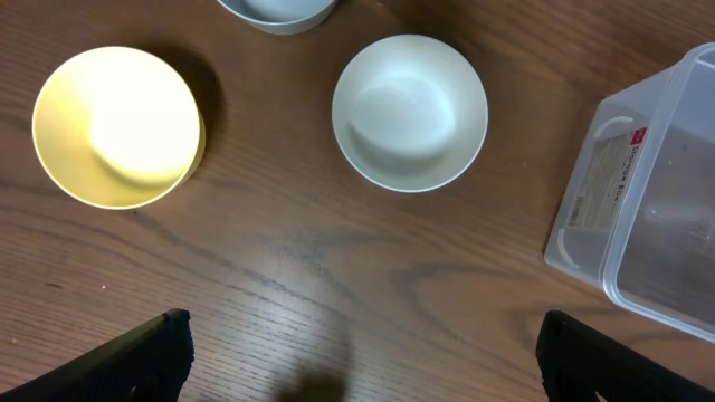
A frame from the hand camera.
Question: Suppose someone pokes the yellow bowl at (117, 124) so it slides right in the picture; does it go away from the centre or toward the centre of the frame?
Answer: toward the centre

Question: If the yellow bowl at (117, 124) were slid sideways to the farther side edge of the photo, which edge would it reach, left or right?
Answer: right

